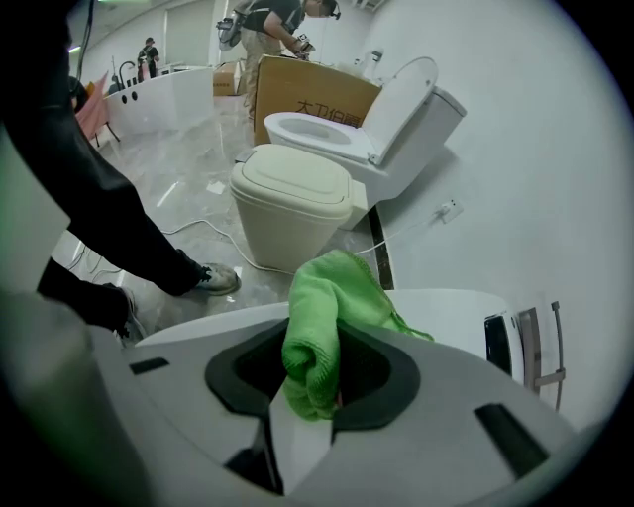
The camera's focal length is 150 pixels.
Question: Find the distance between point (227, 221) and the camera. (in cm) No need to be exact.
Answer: 64 centimetres

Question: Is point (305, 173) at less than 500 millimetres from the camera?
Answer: Yes

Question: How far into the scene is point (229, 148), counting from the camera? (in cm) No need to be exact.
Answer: 93 centimetres

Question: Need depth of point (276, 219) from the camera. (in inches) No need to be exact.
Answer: 12 inches

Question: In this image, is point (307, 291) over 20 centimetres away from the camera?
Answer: No

